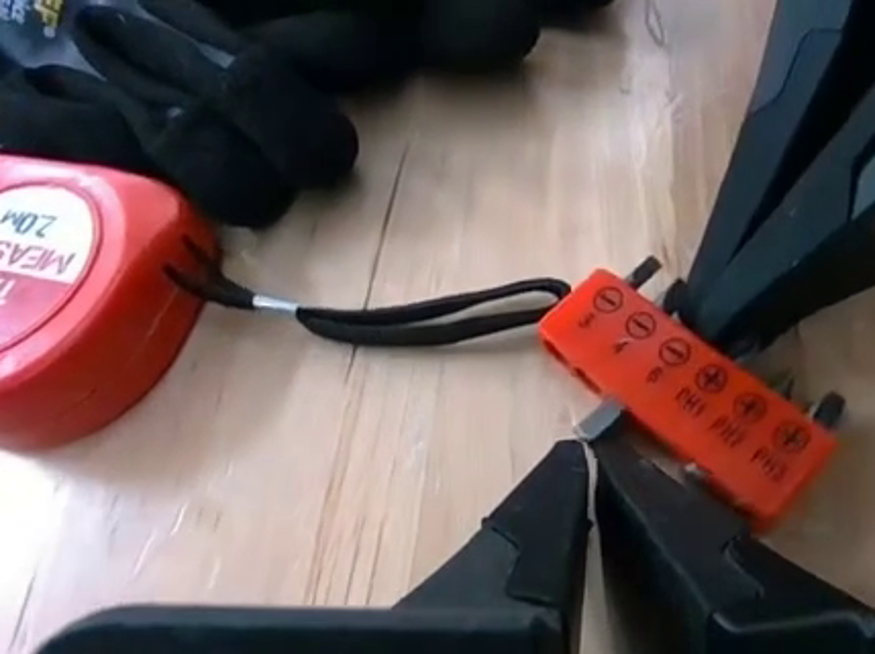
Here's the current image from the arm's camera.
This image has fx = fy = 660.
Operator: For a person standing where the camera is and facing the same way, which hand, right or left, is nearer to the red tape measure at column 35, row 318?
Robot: left
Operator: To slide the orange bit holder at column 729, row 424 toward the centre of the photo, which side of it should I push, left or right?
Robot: right
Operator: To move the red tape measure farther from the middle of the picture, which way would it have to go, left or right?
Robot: left
